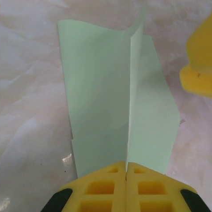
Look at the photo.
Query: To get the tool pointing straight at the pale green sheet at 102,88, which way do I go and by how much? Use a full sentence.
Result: Aligning the claw with the pale green sheet at 102,88 in the gripper's own frame takes 0.019 m left and 0.025 m up.
